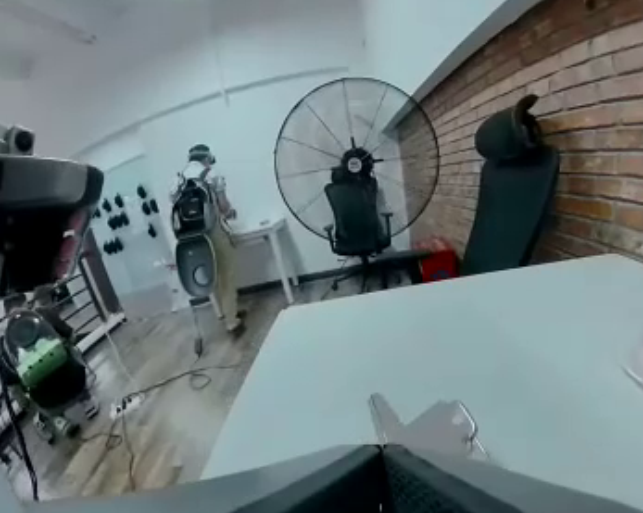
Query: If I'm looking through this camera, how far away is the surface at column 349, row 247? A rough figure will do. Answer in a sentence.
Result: In camera coordinates, the surface at column 349, row 247 has a depth of 98 in.
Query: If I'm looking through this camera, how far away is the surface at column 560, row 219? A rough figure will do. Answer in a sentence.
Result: In camera coordinates, the surface at column 560, row 219 has a depth of 26 in.
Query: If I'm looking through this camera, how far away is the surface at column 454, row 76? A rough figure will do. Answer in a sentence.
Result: In camera coordinates, the surface at column 454, row 76 has a depth of 47 in.
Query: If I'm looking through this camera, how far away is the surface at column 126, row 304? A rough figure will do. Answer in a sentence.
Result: In camera coordinates, the surface at column 126, row 304 has a depth of 138 in.
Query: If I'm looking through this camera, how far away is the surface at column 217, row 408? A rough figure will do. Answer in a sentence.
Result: In camera coordinates, the surface at column 217, row 408 has a depth of 56 in.
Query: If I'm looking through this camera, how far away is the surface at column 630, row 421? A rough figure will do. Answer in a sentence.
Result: In camera coordinates, the surface at column 630, row 421 has a depth of 5 in.
